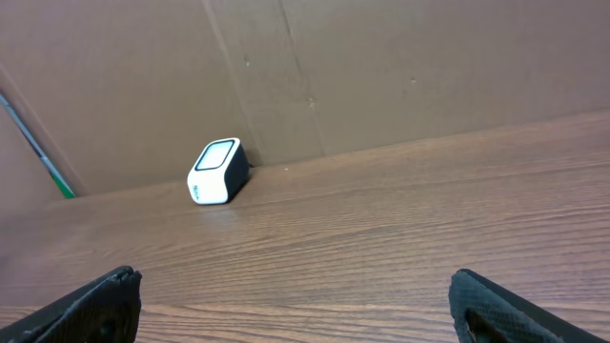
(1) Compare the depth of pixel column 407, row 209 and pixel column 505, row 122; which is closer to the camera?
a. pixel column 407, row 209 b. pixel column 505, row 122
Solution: a
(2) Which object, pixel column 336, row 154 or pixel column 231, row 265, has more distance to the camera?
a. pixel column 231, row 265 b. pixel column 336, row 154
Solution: b
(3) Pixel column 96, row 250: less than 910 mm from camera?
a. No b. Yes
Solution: b
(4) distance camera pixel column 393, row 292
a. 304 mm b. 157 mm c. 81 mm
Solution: a
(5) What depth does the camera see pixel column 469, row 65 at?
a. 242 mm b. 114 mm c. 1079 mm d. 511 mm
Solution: d
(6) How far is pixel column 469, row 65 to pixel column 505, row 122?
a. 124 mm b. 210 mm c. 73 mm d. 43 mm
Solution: a
